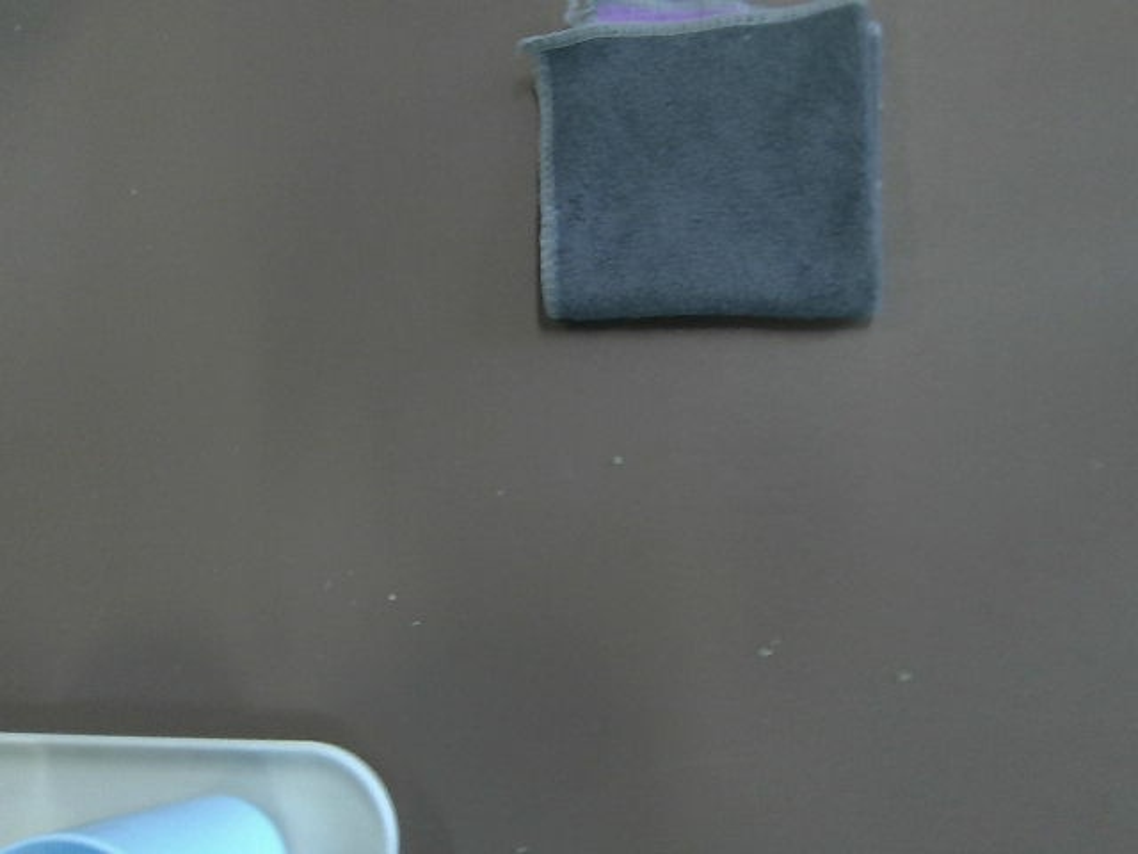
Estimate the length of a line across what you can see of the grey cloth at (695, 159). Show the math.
True span ≈ 12.4 cm
Endpoints: (542, 161), (878, 158)
Apparent span = sqrt((878 - 542)^2 + (161 - 158)^2) = 336 px
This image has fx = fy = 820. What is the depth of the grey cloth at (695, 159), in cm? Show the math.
Distance = focal length * true span / apparent span = 820 * 12.4 / 336 = 30.3 cm
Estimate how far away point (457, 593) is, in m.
0.300
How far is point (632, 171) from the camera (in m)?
0.311
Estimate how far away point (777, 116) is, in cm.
30.8
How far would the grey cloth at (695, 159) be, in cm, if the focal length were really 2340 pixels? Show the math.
Distance = focal length * true span / apparent span = 2340 * 12.4 / 336 = 86.4 cm
